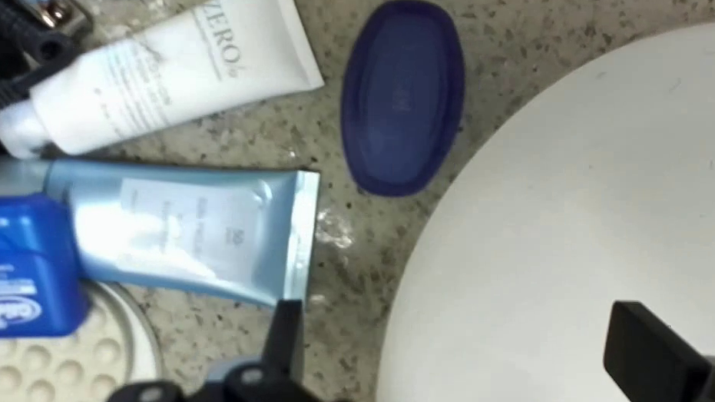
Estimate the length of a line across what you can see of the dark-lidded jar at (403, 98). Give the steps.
True size ≈ 3.5 cm
Endpoints: (341, 96), (464, 100)
Apparent size = √((464 - 341)² + (100 - 96)²) = 123 px
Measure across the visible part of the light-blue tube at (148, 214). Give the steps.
True size ≈ 4.5 cm
Endpoints: (144, 286), (151, 164)
Apparent size = √((151 - 144)² + (286 - 164)²) = 122 px
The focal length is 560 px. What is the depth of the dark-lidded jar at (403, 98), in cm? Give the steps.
Depth = focal length · true size / apparent size = 560 · 3.5 / 123 = 15.9 cm
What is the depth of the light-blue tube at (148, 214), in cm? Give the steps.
Depth = focal length · true size / apparent size = 560 · 4.5 / 122 = 20.7 cm
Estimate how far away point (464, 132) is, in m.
0.213
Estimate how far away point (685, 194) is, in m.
0.221
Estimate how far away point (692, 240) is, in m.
0.225
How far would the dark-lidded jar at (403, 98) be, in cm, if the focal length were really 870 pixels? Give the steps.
Depth = focal length · true size / apparent size = 870 · 3.5 / 123 = 24.8 cm
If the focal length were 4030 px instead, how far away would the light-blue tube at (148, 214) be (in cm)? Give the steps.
Depth = focal length · true size / apparent size = 4030 · 4.5 / 122 = 148.6 cm
